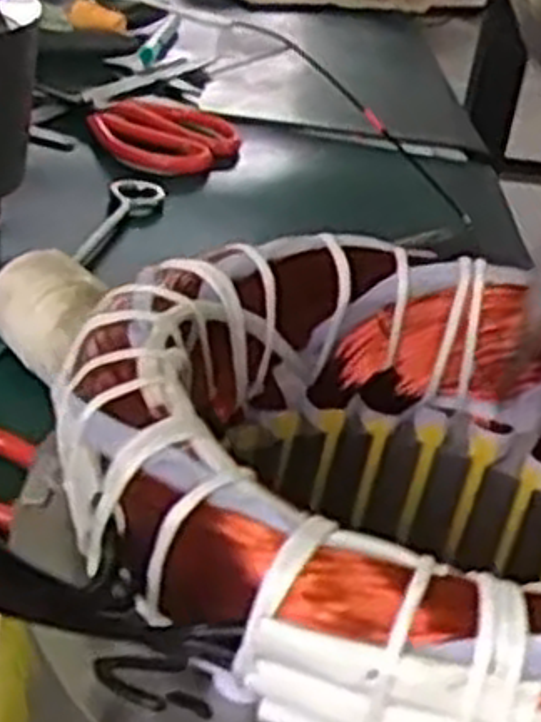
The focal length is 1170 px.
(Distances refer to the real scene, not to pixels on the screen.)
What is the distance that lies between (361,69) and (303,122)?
0.345 meters

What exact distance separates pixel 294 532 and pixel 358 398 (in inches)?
4.08

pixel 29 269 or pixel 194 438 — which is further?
pixel 29 269

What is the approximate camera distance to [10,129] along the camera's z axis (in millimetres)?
555

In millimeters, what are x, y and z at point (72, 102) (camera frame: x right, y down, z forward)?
(-134, -175, 781)

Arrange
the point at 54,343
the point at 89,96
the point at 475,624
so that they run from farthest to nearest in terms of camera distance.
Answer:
the point at 89,96
the point at 54,343
the point at 475,624

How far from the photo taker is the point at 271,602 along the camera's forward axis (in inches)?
6.36

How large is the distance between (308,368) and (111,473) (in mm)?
90

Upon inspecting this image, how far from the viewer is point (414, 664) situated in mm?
157

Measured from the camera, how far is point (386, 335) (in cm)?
26.2

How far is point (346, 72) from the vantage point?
1159 mm

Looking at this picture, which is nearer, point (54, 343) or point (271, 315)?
point (271, 315)

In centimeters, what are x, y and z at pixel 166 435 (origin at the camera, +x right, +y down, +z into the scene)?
(-1.6, 1.1, 17.9)

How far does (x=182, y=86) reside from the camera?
0.862m

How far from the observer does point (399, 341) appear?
0.856ft

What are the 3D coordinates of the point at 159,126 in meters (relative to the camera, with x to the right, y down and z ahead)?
(-0.074, -0.156, 0.771)

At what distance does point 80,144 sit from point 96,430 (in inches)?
22.79

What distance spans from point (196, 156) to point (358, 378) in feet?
1.613

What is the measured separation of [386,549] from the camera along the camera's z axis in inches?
6.54

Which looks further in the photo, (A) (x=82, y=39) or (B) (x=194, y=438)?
(A) (x=82, y=39)

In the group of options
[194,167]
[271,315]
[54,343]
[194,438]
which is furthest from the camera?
[194,167]

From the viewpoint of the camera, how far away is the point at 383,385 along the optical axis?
0.868 ft

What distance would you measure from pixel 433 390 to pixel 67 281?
25.3cm
